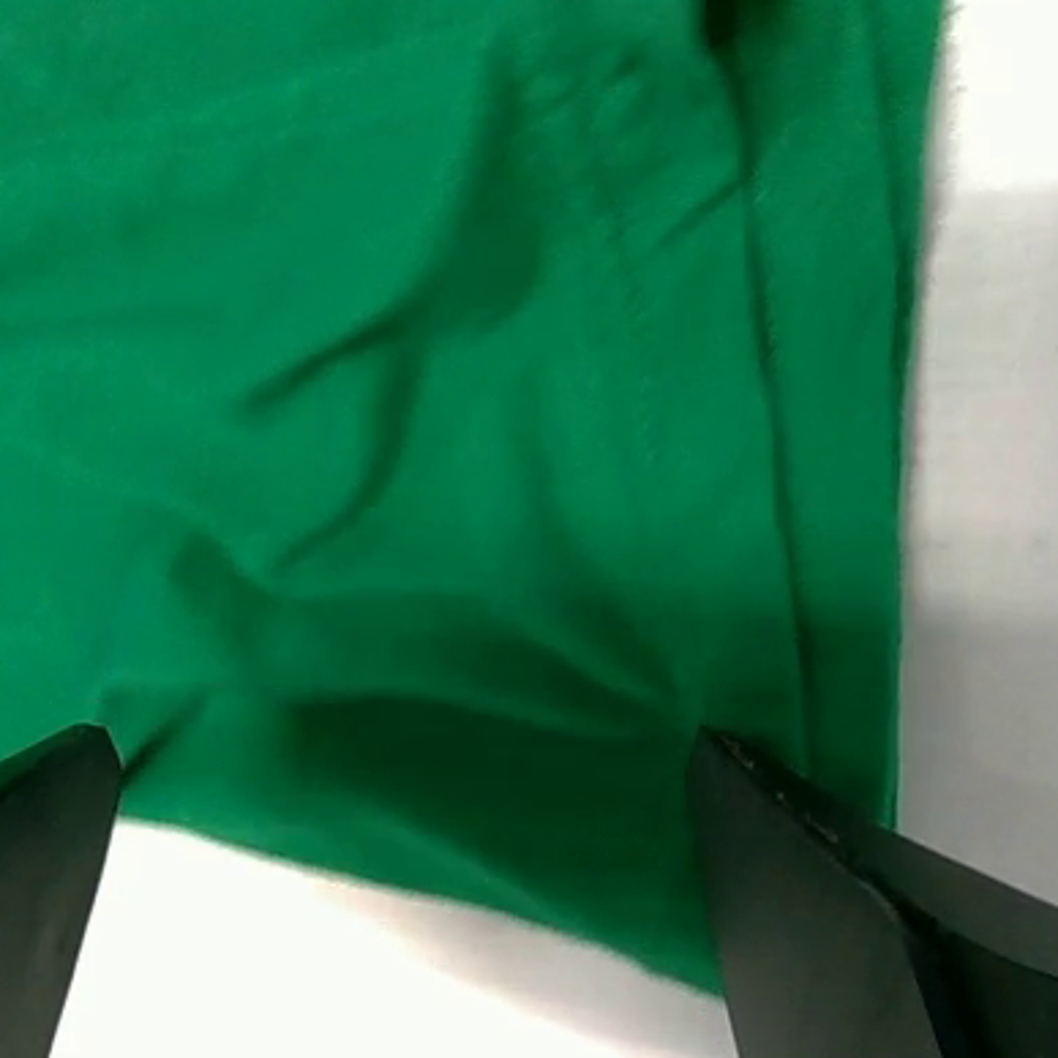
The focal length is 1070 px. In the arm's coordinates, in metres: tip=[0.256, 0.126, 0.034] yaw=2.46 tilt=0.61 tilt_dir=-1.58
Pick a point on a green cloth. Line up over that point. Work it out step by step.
Green cloth: pixel (344, 383)
Spot straight below the gripper: (461, 686)
Gap right in the picture ≈ -0.019 m
Gap up in the picture ≈ 0.045 m
Picture right, in the arm's axes = (cos(yaw), sin(yaw)) = (cos(2.46), sin(2.46)) = (-0.777, 0.630)
Picture up, in the arm's axes = (-sin(yaw), cos(yaw)) = (-0.630, -0.777)
Move = gap right · picture right + gap up · picture up = -0.019 · (-0.777, 0.630) + 0.045 · (-0.630, -0.777) = (-0.014, -0.047) m
Goal = tip + move = (0.256, 0.126) + (-0.014, -0.047) = (0.242, 0.079) m
Distance to move = √((-0.014)² + (-0.047)²) = 0.049 m
Lined up before the move (within 0.02 m)? 0.049 ≥ 0.02, so no
